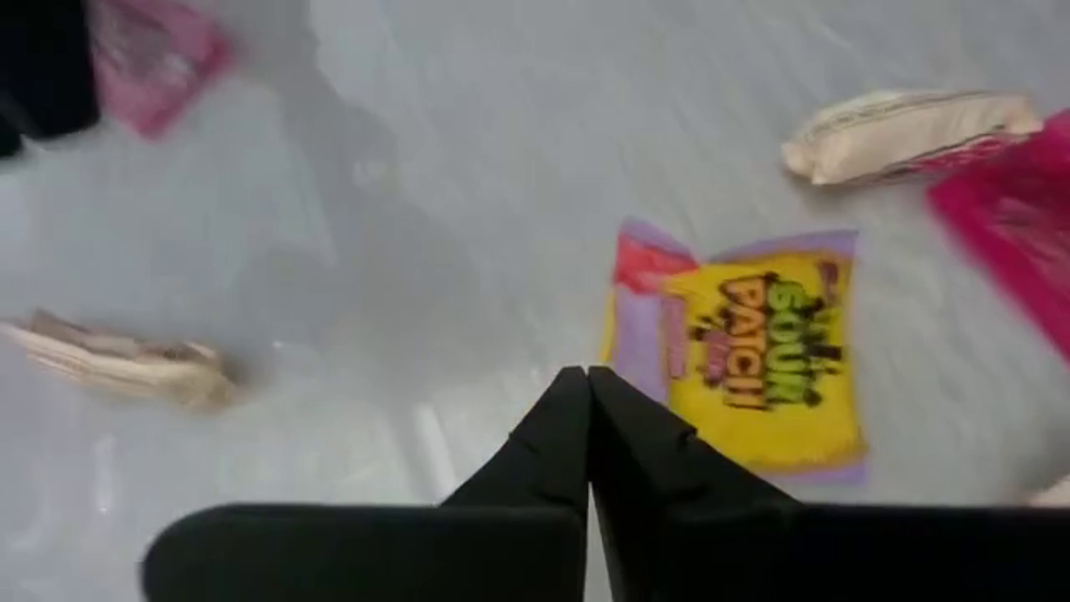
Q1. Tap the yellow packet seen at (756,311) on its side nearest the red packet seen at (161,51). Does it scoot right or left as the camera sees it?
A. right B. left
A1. A

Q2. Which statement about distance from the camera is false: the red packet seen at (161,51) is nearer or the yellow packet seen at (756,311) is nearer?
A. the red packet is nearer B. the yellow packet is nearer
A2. A

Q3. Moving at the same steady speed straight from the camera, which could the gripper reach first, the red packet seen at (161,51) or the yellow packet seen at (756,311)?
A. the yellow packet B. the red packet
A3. A

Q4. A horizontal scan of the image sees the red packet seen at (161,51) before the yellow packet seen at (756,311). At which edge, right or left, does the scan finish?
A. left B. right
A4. B

